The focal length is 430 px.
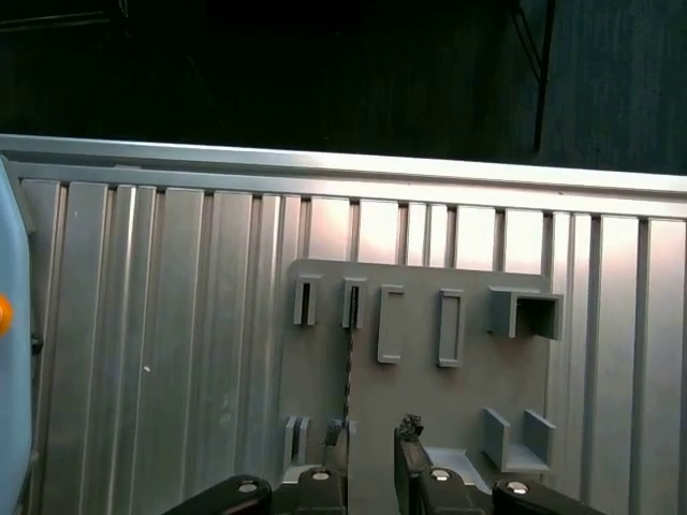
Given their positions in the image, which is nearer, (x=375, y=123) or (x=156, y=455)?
(x=156, y=455)

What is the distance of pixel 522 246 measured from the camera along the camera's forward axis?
347mm

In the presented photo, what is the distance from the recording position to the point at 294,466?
318 millimetres

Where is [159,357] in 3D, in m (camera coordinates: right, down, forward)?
(-0.146, 0.076, 0.340)

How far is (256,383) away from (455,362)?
15.7 cm

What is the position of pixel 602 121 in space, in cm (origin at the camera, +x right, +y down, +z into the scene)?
(74.0, -40.1, 119.4)

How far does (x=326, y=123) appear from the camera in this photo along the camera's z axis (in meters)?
1.176

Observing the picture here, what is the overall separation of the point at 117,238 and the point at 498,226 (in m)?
0.312

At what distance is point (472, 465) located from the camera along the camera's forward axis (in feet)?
1.019

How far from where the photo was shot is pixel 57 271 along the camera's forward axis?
13.49 inches

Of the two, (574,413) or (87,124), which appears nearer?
(574,413)

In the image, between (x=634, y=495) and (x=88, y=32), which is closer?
(x=634, y=495)

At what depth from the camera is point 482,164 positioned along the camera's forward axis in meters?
0.348

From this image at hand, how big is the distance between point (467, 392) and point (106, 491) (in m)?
0.298

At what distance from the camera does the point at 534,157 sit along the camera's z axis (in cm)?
118.1

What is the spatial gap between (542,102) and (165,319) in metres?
1.125

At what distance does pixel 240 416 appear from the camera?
33.8 centimetres

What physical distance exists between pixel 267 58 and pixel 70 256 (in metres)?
1.016

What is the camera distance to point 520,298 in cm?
30.8

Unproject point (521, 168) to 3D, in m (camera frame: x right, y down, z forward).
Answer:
(0.147, -0.077, 0.348)

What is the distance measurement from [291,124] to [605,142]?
0.886 metres
